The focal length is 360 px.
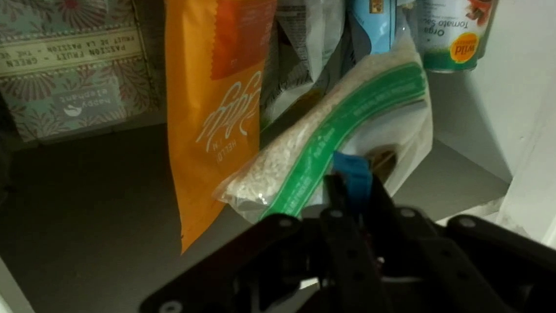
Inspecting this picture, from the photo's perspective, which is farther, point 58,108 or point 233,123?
point 233,123

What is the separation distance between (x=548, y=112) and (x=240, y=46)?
27.4 cm

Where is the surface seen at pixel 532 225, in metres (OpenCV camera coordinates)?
(0.239, 0.065, 0.332)

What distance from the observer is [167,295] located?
3.44 inches

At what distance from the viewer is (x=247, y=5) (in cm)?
20.2

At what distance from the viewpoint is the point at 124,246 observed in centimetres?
30.6

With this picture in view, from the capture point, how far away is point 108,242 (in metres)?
0.312

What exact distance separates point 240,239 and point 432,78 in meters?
0.418

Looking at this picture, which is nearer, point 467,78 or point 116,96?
point 116,96

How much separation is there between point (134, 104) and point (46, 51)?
0.055 metres

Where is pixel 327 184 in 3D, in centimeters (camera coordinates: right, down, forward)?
(2.2, 1.2, 15.6)

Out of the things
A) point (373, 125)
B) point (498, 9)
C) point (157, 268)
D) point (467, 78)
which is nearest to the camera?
point (373, 125)

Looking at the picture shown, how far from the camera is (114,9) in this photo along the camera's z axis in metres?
0.204

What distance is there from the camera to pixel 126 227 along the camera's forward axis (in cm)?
32.5

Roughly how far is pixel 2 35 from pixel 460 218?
0.751 ft

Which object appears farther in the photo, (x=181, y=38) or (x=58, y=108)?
(x=58, y=108)

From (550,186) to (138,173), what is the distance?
40.0 cm

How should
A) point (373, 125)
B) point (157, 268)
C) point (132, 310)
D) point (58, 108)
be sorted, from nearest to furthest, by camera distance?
point (373, 125)
point (58, 108)
point (132, 310)
point (157, 268)

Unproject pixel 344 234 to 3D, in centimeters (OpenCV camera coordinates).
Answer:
(2.0, 2.3, 10.7)

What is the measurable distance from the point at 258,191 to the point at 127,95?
111 millimetres

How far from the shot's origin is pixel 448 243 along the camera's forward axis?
0.330 ft

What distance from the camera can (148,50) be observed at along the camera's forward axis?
0.737ft

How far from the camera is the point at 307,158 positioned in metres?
0.175
